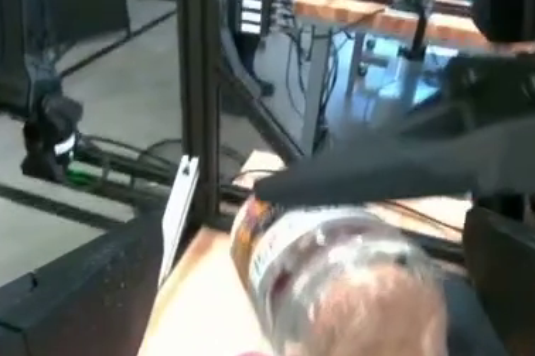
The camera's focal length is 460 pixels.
From the end effector fingertips to the small jar seen at (341, 281) it is 0.9 inches.
